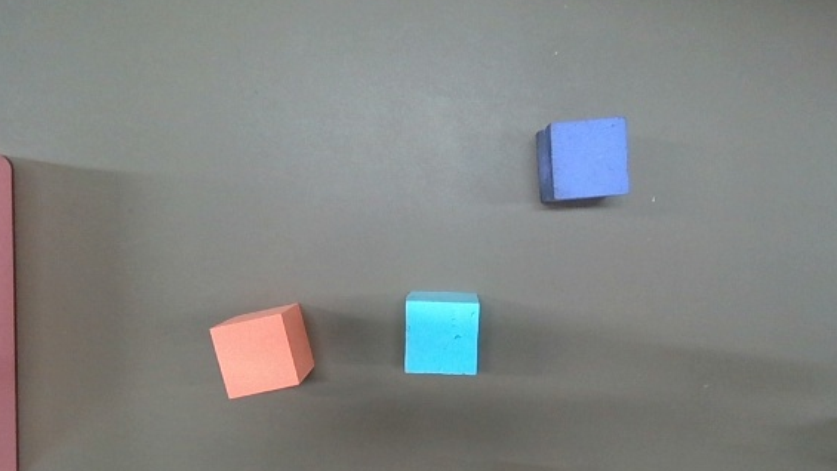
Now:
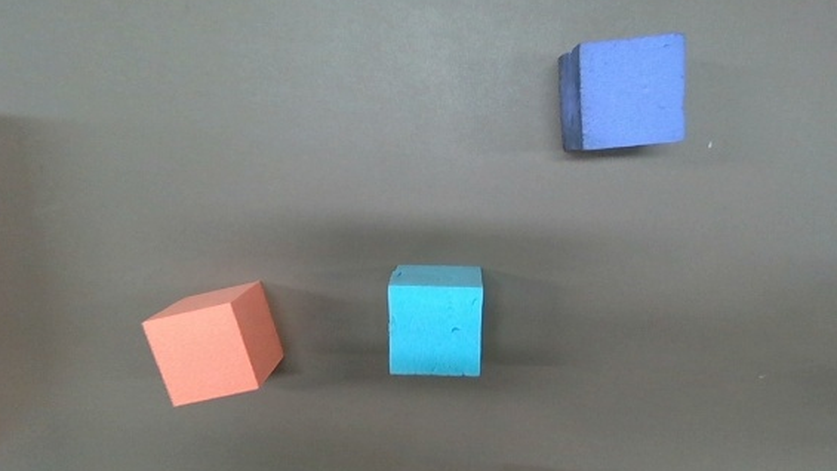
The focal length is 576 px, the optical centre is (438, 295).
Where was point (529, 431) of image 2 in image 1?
[516, 433]
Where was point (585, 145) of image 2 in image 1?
[556, 197]
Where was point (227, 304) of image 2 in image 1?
[277, 315]
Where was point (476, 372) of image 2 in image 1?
[473, 372]
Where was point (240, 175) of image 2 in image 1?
[288, 218]
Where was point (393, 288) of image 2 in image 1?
[409, 302]
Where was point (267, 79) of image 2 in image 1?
[314, 145]
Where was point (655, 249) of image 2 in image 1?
[614, 280]
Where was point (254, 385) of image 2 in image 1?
[295, 381]
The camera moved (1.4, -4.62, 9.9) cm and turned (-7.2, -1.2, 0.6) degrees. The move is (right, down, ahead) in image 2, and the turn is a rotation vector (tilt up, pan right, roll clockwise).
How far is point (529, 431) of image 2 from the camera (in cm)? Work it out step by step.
In image 1: (516, 433)
Lens distortion: small
With the camera's turn undone = (516, 433) rotated by (7.2, 1.2, -0.6) degrees = (528, 358)
Parallax in y = 358 − 431 = -73 px
Pixels from centre = 358 − 295 = 63 px
Depth = (focal length × move down − pixels from centre × move ahead) / parallax = (576 × (-4.62) − 63 × 9.9) / (-73) = (-2661.12 − 623.7) / (-73) = -3284.82 / (-73) = 45.0 cm
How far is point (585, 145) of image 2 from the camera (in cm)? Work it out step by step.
In image 1: (556, 197)
Lens distortion: small
With the camera's turn undone = (556, 197) rotated by (7.2, 1.2, -0.6) degrees = (571, 118)
Parallax in y = 118 − 145 = -27 px
Pixels from centre = 118 − 295 = -177 px
Depth = (focal length × move down − pixels from centre × move ahead) / parallax = (576 × (-4.62) − (-177) × 9.9) / (-27) = (-2661.12 − (-1752.3)) / (-27) = -908.82 / (-27) = 33.7 cm
